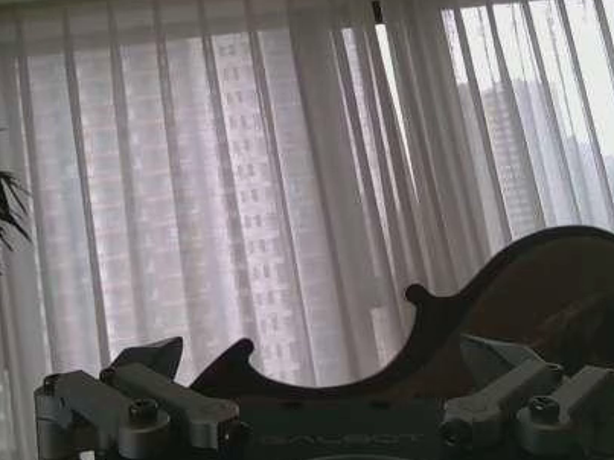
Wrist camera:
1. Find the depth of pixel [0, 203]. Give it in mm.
1847 millimeters, roughly.
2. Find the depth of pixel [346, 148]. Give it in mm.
2493 millimeters, roughly.
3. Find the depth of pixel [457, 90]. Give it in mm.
2602 millimeters, roughly.
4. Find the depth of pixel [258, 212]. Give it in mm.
2413 millimeters, roughly.
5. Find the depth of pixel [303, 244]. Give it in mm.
2421 millimeters, roughly.
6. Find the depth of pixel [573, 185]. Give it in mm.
2607 millimeters, roughly.
